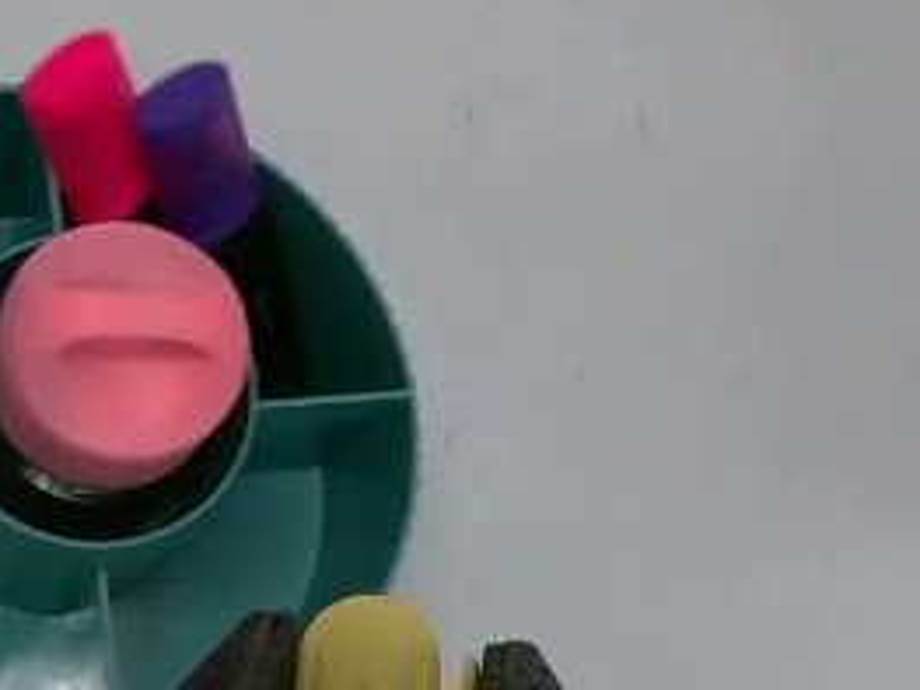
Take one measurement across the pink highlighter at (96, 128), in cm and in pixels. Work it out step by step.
Physical span ≈ 1.9 cm
Endpoints: (43, 151), (131, 115)
Apparent span = √((131 - 43)² + (151 - 115)²) = 95 px
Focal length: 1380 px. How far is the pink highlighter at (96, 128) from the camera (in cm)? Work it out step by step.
Depth = focal length · physical span / apparent span = 1380 · 1.9 / 95 = 27.6 cm
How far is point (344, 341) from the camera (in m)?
0.323
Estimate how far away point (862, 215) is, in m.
0.490
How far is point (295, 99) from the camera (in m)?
0.418
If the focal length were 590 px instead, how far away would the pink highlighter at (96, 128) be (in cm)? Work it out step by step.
Depth = focal length · physical span / apparent span = 590 · 1.9 / 95 = 11.8 cm
